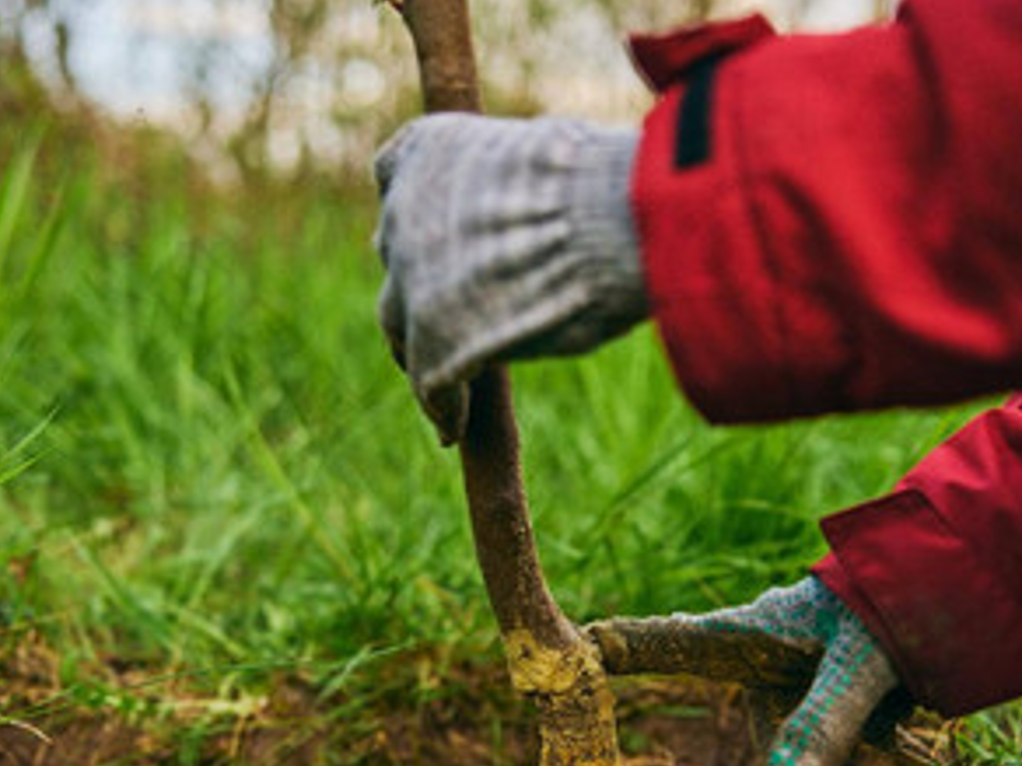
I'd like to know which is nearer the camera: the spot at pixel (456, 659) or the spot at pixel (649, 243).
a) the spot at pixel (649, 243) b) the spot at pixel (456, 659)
a
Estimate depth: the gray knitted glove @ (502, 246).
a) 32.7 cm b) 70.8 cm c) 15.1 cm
b
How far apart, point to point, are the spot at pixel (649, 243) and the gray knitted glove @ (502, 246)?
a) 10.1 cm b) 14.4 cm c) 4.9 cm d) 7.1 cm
c
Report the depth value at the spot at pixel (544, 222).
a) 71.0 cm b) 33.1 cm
a
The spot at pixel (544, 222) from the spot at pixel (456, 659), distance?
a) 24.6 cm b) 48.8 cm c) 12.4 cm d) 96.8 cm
b
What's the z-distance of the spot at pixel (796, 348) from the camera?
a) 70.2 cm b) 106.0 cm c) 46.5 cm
a
